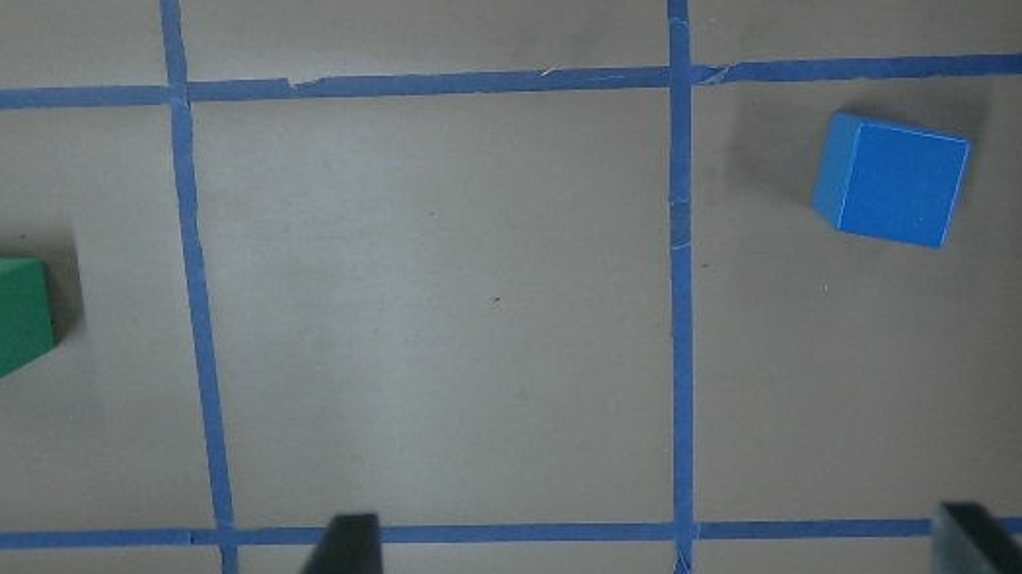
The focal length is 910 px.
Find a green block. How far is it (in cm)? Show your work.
Pixel: (2, 290)
Edges: (5, 259), (5, 374)
Apparent size = 374 − 259 = 115 px
Actual size ≈ 5.5 cm
Depth = focal length × actual size / apparent size = 910 × 5.5 / 115 = 43.5 cm
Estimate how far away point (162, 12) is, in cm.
43.7
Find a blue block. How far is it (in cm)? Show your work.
Pixel: (888, 178)
Edges: (822, 167), (957, 196)
Apparent size = √((957 − 822)² + (196 − 167)²) = 138 px
Actual size ≈ 6.1 cm
Depth = focal length × actual size / apparent size = 910 × 6.1 / 138 = 40.2 cm
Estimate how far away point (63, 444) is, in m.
0.481
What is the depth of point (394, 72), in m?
0.439
